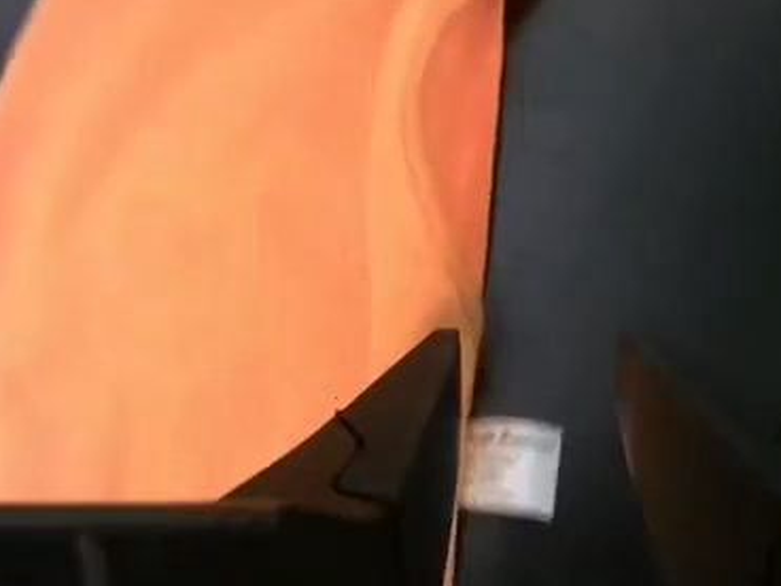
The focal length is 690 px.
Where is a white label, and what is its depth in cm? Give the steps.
Pixel: (512, 466)
Edges: (506, 517), (516, 418)
Apparent size = sqrt((516 - 506)^2 + (517 - 418)^2) = 100 px
Actual size: about 2.5 cm
Distance = focal length * actual size / apparent size = 690 * 2.5 / 100 = 17.2 cm
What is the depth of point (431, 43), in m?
0.22
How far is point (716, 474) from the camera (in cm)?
7.2
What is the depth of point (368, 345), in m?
0.19
